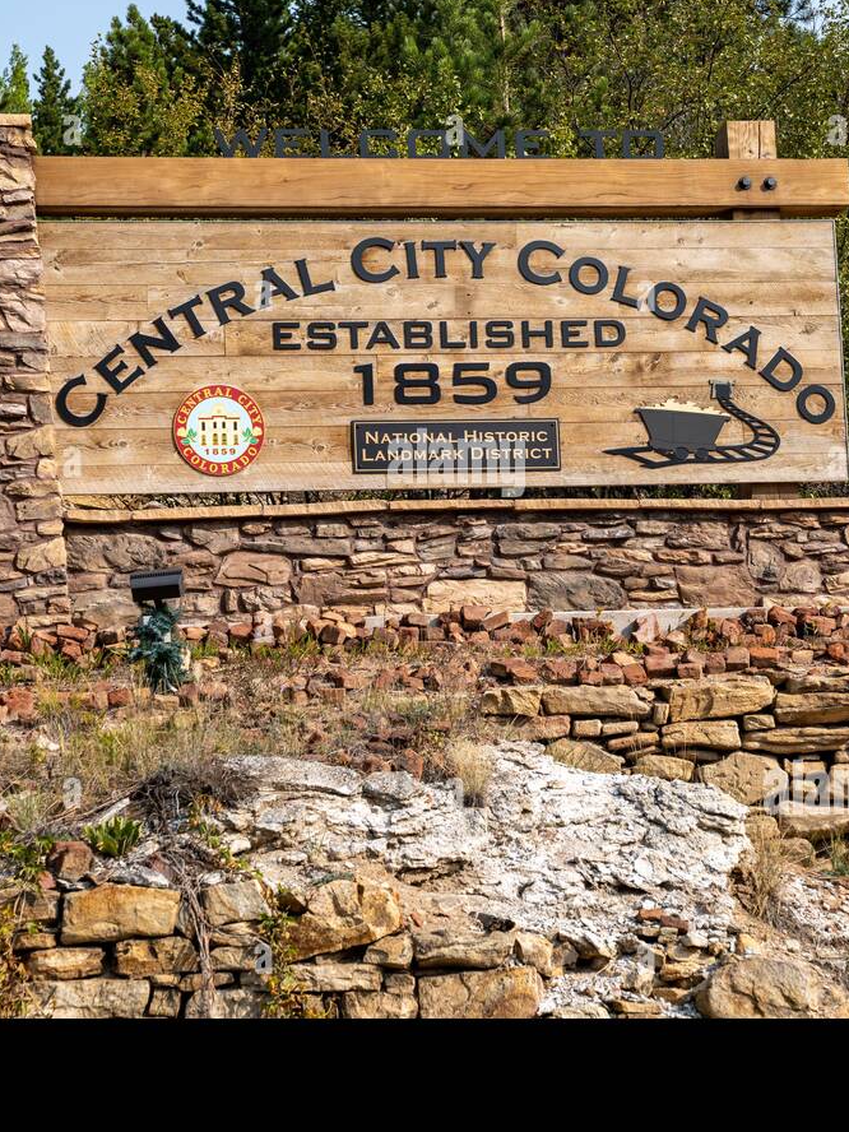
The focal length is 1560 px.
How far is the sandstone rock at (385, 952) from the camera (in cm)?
688.7
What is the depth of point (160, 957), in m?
6.820
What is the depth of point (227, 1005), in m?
6.746
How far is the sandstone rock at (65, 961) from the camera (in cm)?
679.3
